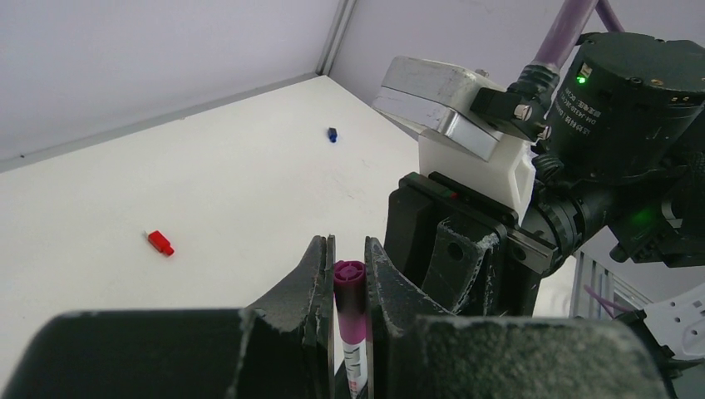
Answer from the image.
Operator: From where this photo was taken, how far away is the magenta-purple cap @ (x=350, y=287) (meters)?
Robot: 0.122m
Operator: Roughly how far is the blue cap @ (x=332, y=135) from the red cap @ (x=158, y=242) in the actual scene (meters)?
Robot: 0.383m
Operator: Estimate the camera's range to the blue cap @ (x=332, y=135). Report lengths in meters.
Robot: 0.703m
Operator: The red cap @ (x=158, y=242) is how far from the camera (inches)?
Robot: 16.4in
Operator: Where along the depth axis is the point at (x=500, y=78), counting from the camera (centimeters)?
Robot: 72.1cm
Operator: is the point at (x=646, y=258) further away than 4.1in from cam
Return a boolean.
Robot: True
